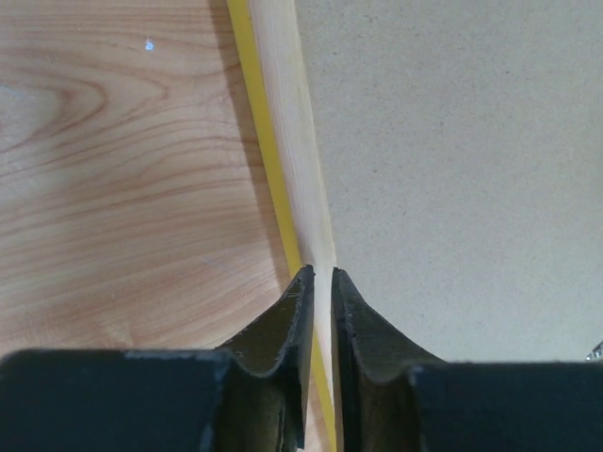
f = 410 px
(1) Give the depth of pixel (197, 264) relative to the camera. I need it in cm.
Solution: That's 16.1 centimetres.
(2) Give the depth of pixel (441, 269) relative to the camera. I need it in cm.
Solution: That's 20.6 centimetres.
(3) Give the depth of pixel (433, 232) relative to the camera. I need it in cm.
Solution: That's 19.5 centimetres.
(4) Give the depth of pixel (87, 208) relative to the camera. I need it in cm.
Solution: That's 13.9 centimetres.
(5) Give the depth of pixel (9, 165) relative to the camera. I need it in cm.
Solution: That's 12.6 centimetres.
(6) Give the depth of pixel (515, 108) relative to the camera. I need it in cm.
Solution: That's 18.8 centimetres.
